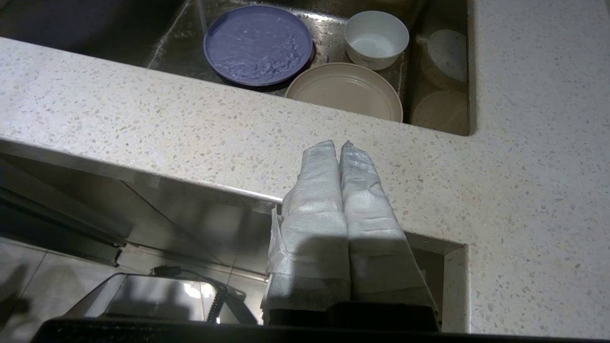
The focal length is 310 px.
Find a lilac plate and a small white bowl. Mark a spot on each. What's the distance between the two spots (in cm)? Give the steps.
Lilac plate: at (257, 39), depth ≈ 57.7 cm
Small white bowl: at (375, 30), depth ≈ 59.8 cm
Difference in the image plane ≈ 23.0 cm
Depth difference = 59.8 - 57.7 = 2.1 cm
Distance = sqrt(difference in the image plane^2 + depth difference^2) = sqrt(23.0^2 + 2.1^2) = 23.1 cm
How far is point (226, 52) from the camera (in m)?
0.560
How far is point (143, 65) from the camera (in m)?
0.546
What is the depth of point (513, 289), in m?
0.209
